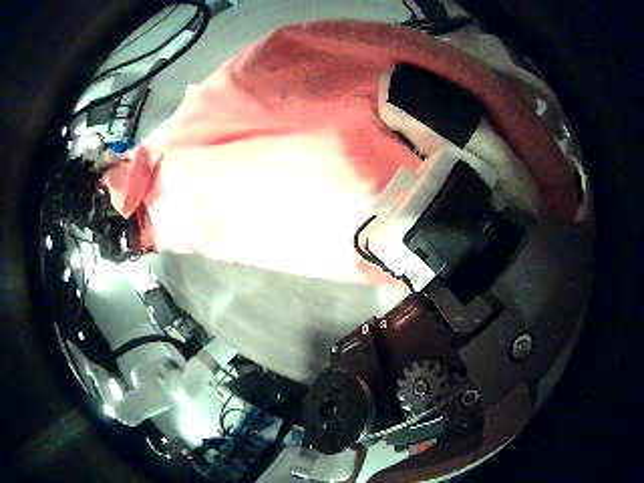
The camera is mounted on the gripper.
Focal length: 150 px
From where the picture was taken, the point at (246, 180) is about 6 in away.
The point at (288, 109) lies at roughly 5 in from the camera.
Measured from the camera, the point at (232, 339) is 12 in away.
From the lens, the point at (304, 103) is about 5 in away.
The point at (347, 310) sits 6 in from the camera.
In this image, the depth of the point at (214, 184) is roughly 7 in.
